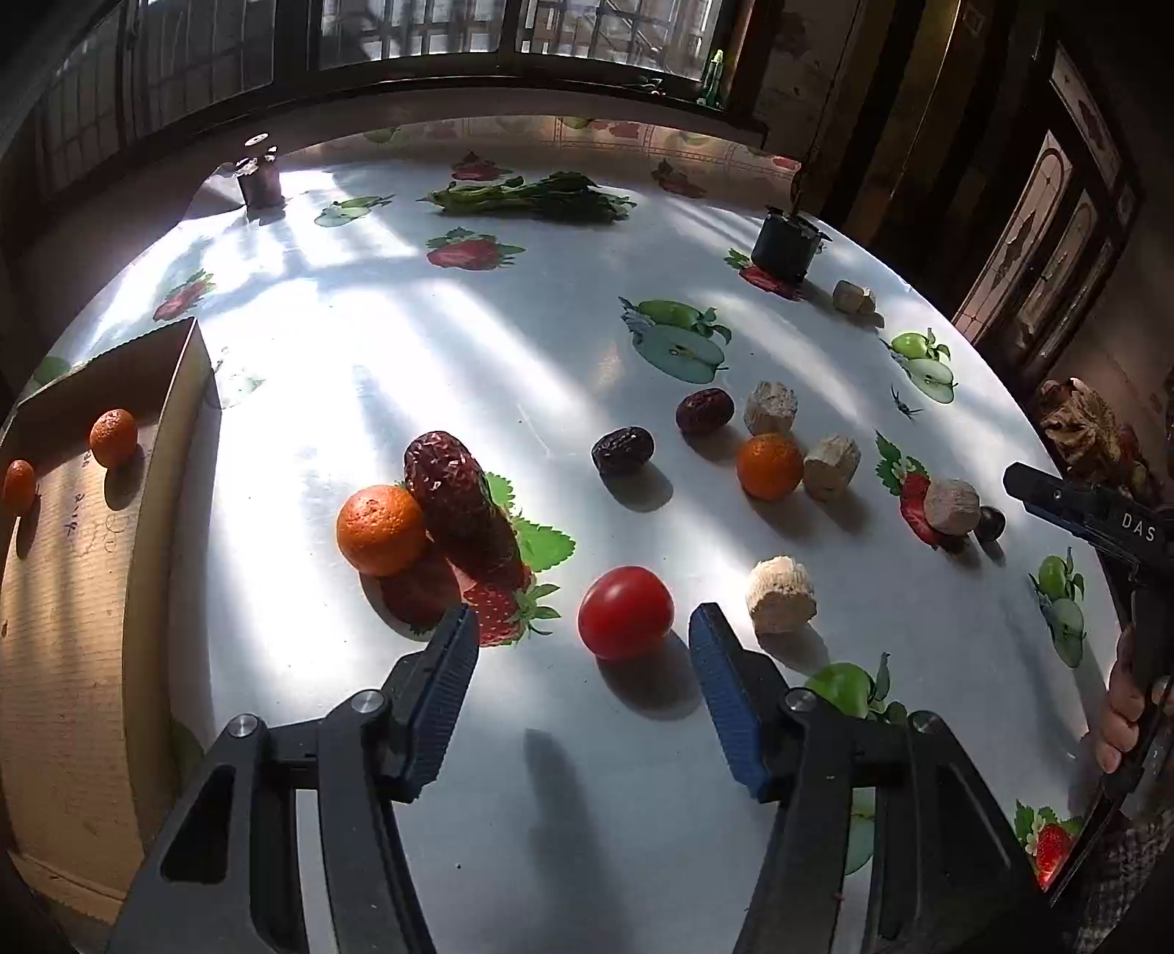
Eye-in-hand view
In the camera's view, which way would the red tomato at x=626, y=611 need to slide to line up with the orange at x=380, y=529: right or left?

left

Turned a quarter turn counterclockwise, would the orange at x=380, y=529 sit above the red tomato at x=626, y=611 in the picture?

no

